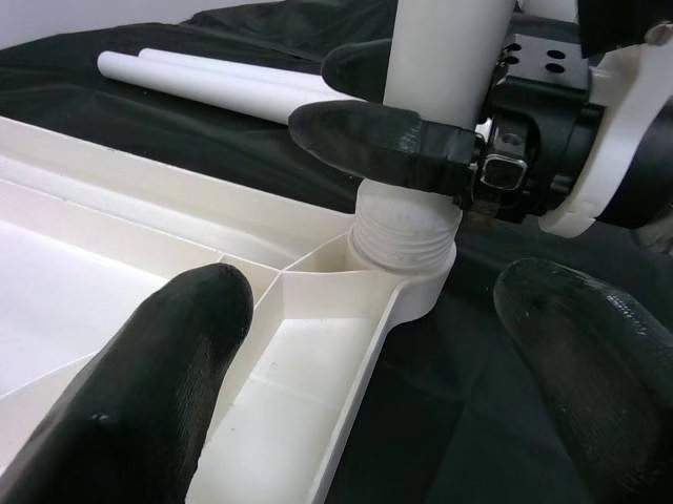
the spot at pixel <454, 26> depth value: 141 mm
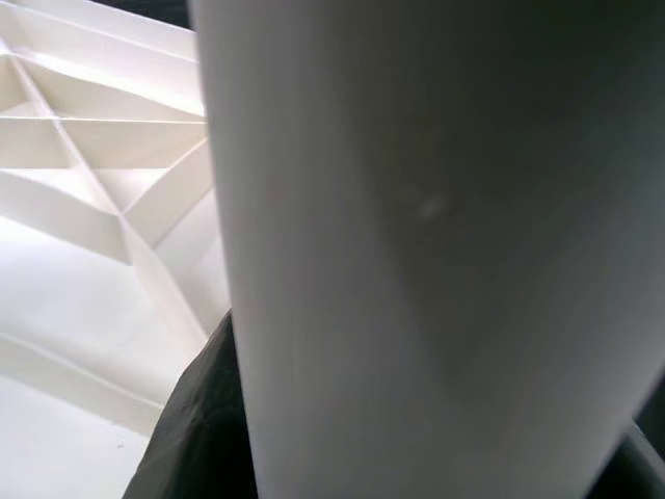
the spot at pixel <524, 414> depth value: 60 mm
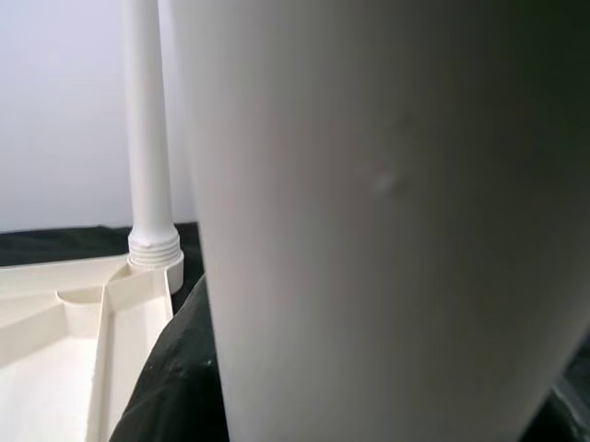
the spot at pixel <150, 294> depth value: 370 mm
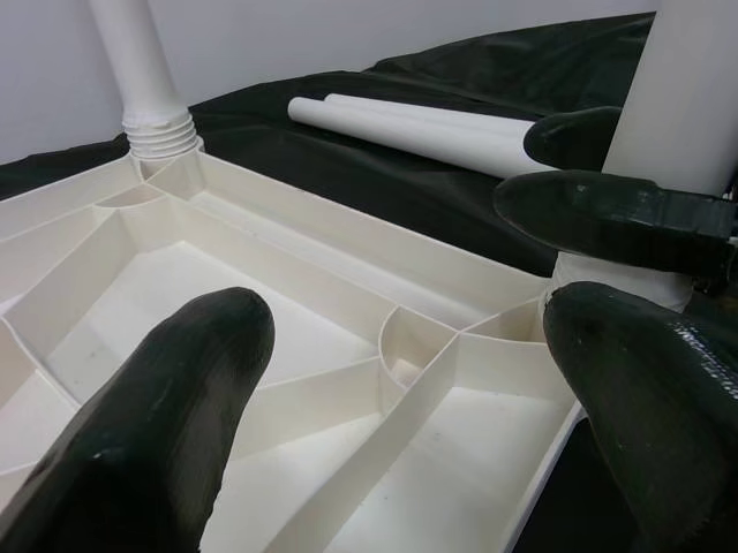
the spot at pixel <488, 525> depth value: 172 mm
